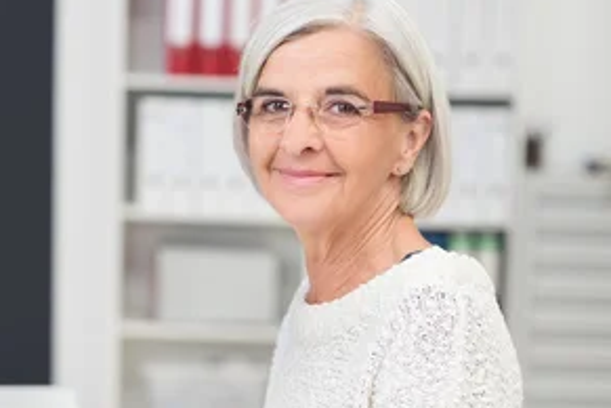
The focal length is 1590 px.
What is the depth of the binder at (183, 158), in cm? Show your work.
Edges: (183, 98), (183, 217)
Actual size: about 37.1 cm
Size in the image = 217 - 98 = 119 px
Distance from the camera = focal length * actual size / size in the image = 1590 * 37.1 / 119 = 495.7 cm
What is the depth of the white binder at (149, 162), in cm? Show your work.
Edges: (153, 96), (150, 214)
Actual size: about 36.9 cm
Size in the image = sqrt((153 - 150)^2 + (214 - 96)^2) = 118 px
Distance from the camera = focal length * actual size / size in the image = 1590 * 36.9 / 118 = 497.2 cm
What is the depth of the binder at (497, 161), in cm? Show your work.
Edges: (499, 109), (499, 225)
Actual size: about 36.3 cm
Size in the image = 225 - 109 = 116 px
Distance from the camera = focal length * actual size / size in the image = 1590 * 36.3 / 116 = 497.6 cm
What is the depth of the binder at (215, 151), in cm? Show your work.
Edges: (207, 97), (221, 220)
Actual size: about 38.9 cm
Size in the image = sqrt((221 - 207)^2 + (220 - 97)^2) = 124 px
Distance from the camera = focal length * actual size / size in the image = 1590 * 38.9 / 124 = 498.8 cm
